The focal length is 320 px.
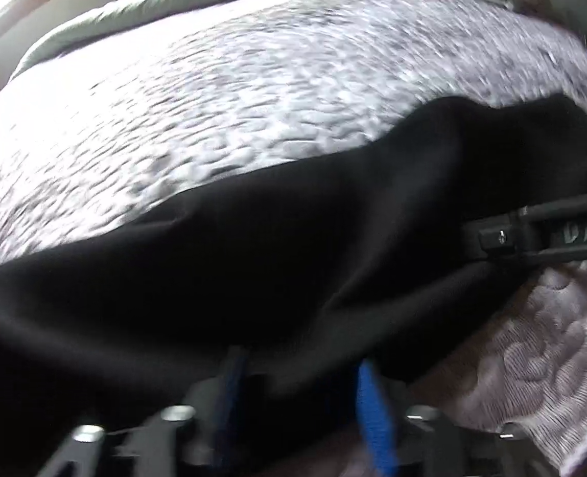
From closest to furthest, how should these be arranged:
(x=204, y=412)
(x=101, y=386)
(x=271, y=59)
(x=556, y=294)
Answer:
(x=204, y=412), (x=101, y=386), (x=556, y=294), (x=271, y=59)

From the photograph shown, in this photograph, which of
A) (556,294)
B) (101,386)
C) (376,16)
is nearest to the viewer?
(101,386)

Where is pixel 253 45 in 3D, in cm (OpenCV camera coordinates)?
(-5.7, -28.0, 38.8)

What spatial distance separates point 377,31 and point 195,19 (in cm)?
53.1

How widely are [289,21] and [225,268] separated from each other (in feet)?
1.675

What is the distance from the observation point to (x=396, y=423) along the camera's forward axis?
0.063 m

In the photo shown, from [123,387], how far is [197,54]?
47.2 centimetres

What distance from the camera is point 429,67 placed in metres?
0.292

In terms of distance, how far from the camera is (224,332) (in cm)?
12.9

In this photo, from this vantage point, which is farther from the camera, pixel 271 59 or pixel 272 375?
pixel 271 59

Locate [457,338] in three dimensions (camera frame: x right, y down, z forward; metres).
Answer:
(0.081, 0.047, 0.133)

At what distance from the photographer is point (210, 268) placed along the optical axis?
0.132 m

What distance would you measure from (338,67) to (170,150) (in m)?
0.196

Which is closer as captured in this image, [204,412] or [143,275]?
[204,412]

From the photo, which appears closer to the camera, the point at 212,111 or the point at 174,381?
the point at 174,381

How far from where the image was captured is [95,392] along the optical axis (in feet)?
0.347

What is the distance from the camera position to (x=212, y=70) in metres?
0.346

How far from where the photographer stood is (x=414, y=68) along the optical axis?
29.1 cm

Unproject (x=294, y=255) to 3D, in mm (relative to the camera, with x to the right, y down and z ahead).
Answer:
(0, 7, 140)

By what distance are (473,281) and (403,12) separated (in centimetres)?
54.4

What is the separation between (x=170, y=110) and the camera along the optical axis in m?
0.300

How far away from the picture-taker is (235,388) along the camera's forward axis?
0.273 ft

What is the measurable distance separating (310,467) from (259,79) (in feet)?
1.110
